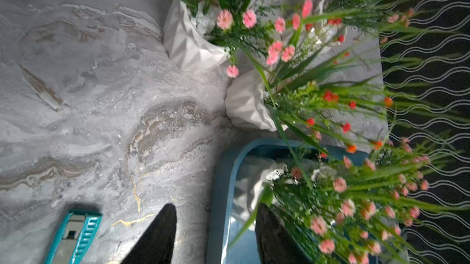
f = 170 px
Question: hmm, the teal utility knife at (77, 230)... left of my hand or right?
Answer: left

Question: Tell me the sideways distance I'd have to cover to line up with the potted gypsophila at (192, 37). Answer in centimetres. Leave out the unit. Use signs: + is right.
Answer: -3

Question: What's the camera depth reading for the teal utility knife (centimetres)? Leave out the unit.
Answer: 17

